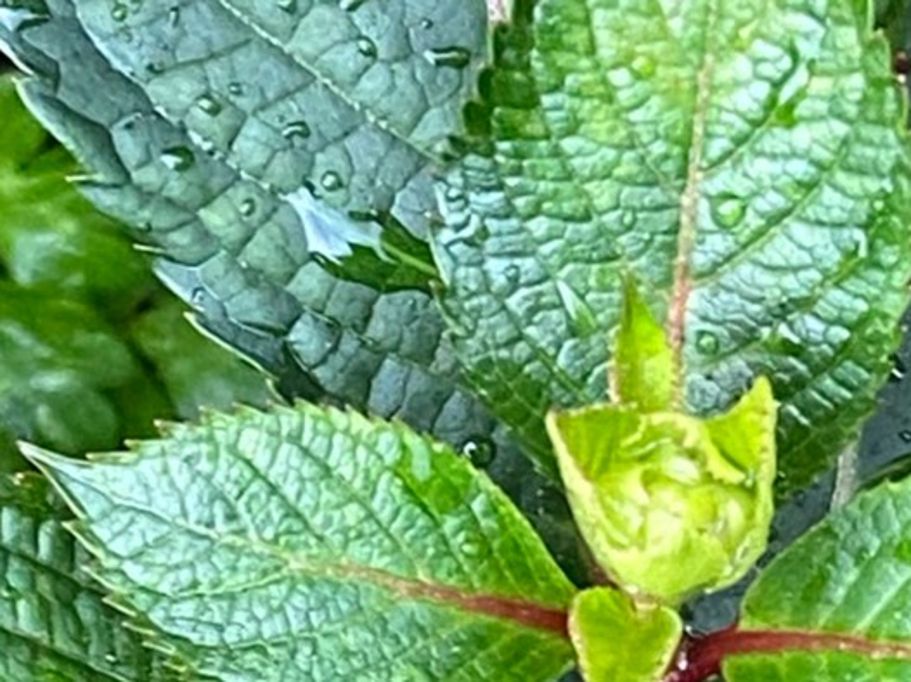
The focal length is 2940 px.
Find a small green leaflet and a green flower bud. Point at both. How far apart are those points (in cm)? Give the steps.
Small green leaflet: at (328, 568), depth ≈ 31.3 cm
Green flower bud: at (665, 476), depth ≈ 29.9 cm
Gap in the image plane ≈ 3.7 cm
Depth gap = 31.3 - 29.9 = 1.4 cm
Distance = √(gap in the image plane² + depth gap²) = √(3.7² + 1.4²) = 4.0 cm
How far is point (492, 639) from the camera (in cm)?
32.0
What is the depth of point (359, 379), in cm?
37.6
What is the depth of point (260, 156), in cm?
37.6
